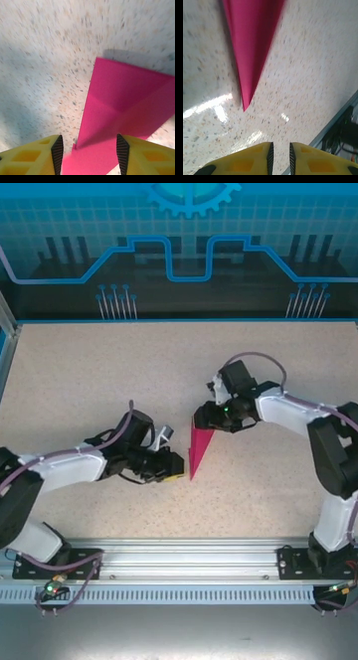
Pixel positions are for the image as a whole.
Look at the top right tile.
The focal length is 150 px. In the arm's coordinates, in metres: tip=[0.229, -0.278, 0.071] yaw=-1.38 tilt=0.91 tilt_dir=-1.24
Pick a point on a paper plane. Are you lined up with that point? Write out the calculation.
Paper plane: at (252, 42)
Going straight down, the gripper lands at: (224, 117)
Offset right in the picture ≈ 0.034 m
Offset up in the picture ≈ 0.060 m
Picture right, in the arm's axes = (cos(yaw), sin(yaw)) = (cos(-1.38), sin(-1.38)) = (0.190, -0.982)
Picture up, in the arm's axes = (-sin(yaw), cos(yaw)) = (0.982, 0.190)
Move = offset right × picture right + offset up × picture up = 0.034 × (0.190, -0.982) + 0.060 × (0.982, 0.190) = (0.065, -0.022) m
Goal = tip + move = (0.229, -0.278) + (0.065, -0.022) = (0.294, -0.300) m
Distance to move = √(0.065² + (-0.022)²) = 0.069 m
Lined up (within 0.02 m)? 0.069 ≥ 0.02, so no
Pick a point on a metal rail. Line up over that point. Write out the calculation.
Metal rail: at (329, 125)
Going straight down, the gripper lands at: (224, 117)
Offset right in the picture ≈ 0.263 m
Offset up in the picture ≈ -0.138 m
Picture right, in the arm's axes = (cos(yaw), sin(yaw)) = (cos(-1.38), sin(-1.38)) = (0.190, -0.982)
Picture up, in the arm's axes = (-sin(yaw), cos(yaw)) = (0.982, 0.190)
Move = offset right × picture right + offset up × picture up = 0.263 × (0.190, -0.982) + (-0.138) × (0.982, 0.190) = (-0.086, -0.284) m
Goal = tip + move = (0.229, -0.278) + (-0.086, -0.284) = (0.143, -0.562) m
Distance to move = √((-0.086)² + (-0.284)²) = 0.297 m
Lined up before the move (within 0.02 m)? 0.297 ≥ 0.02, so no
